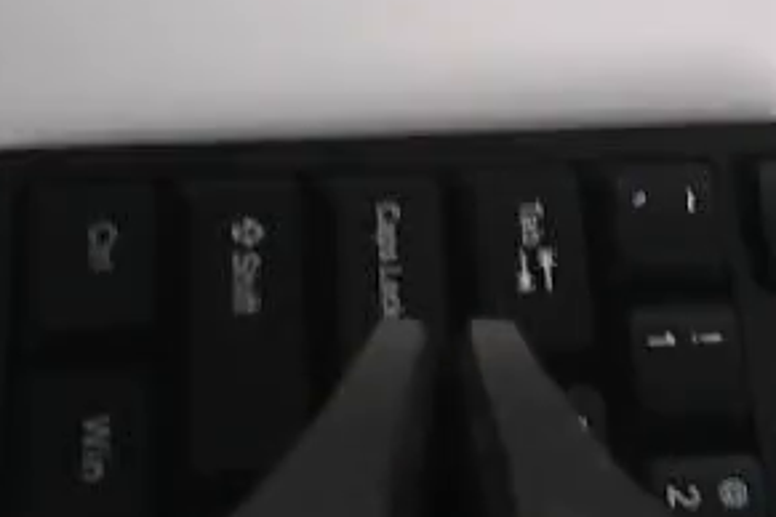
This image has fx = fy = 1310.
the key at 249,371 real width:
0.6 in.
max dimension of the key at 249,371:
1.5 in.
